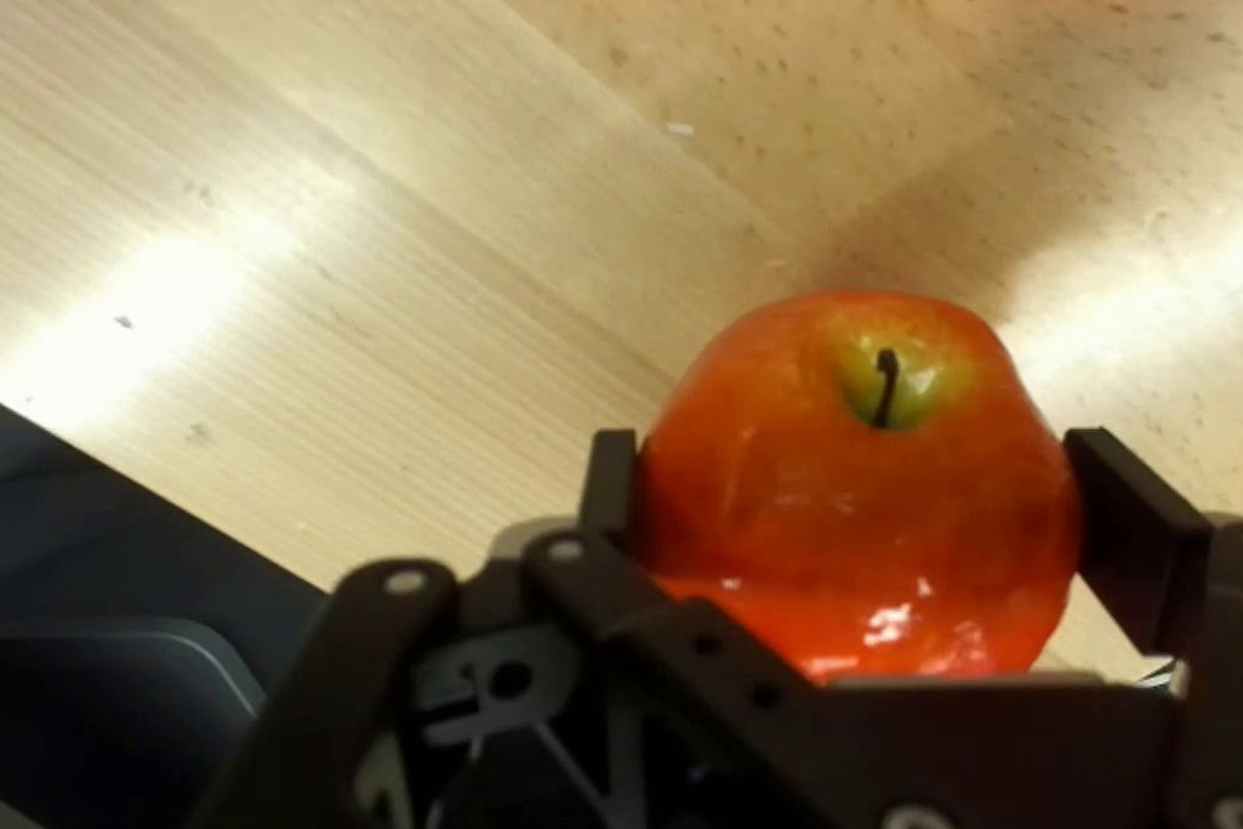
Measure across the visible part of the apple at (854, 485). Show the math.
Physical span ≈ 6.9 cm
Edges: (638, 485), (1073, 485)
Span in pixels = 1073 − 638 = 435 px
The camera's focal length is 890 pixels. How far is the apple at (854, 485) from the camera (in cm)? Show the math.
Distance = focal length × physical span / span in pixels = 890 × 6.9 / 435 = 14.1 cm
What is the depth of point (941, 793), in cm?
7.0
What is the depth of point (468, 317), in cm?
20.2
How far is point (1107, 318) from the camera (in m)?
0.184
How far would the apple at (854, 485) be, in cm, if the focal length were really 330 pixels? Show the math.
Distance = focal length × physical span / span in pixels = 330 × 6.9 / 435 = 5.2 cm
